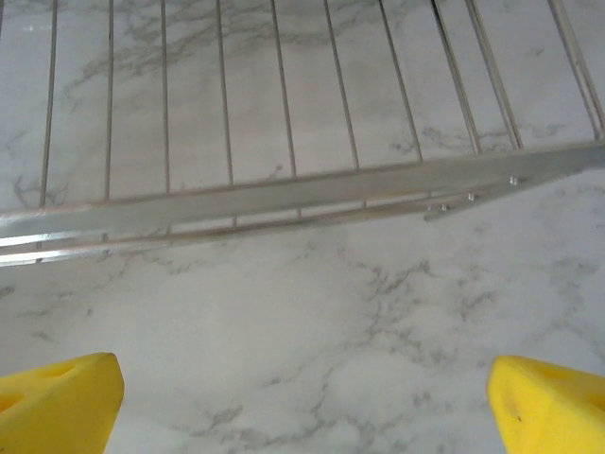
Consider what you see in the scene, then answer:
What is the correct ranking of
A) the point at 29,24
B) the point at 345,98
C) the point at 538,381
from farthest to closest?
1. the point at 29,24
2. the point at 345,98
3. the point at 538,381

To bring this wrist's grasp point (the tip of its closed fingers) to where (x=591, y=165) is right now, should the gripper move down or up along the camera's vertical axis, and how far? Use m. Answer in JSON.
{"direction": "up", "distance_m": 0.051}

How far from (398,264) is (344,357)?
53mm

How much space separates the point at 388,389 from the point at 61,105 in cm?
23.9

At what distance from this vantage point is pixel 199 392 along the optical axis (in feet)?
0.568

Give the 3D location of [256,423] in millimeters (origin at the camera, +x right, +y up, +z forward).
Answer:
(-21, -88, 169)

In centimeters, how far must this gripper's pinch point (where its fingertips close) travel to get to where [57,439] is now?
5.3

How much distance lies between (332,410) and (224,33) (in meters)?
0.223

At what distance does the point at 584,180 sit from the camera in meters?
0.199

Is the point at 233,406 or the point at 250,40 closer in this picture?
the point at 233,406

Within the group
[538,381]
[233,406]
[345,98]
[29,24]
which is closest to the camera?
[538,381]

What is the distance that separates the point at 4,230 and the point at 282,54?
186mm

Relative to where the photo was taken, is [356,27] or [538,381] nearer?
[538,381]

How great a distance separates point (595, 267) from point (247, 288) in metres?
0.176

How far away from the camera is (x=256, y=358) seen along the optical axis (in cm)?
17.7

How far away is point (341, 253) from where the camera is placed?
0.190 metres

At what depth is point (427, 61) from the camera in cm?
22.2

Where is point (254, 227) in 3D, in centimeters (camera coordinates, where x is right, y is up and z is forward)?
(-2.5, 0.1, 19.4)

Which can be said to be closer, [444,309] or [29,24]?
[444,309]

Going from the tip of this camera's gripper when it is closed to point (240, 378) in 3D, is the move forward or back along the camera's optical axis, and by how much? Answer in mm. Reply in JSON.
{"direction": "forward", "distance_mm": 81}

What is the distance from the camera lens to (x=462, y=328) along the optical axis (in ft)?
0.588

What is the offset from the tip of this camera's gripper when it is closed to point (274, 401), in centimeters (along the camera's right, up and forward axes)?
(-1.3, -4.3, 7.8)

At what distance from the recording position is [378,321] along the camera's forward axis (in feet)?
0.593

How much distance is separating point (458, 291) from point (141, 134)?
19.2 centimetres

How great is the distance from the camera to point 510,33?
0.744 feet

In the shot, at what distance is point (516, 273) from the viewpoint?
18.6 cm

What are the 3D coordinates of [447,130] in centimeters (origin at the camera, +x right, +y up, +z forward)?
(8.2, 5.6, 20.9)
